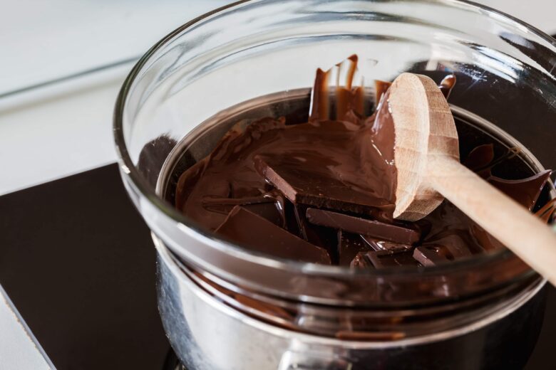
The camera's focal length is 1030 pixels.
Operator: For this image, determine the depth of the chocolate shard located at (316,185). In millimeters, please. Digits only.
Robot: 408
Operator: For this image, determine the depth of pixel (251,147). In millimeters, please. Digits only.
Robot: 440
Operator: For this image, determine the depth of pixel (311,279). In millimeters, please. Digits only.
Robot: 317
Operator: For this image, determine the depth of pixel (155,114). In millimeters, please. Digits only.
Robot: 421
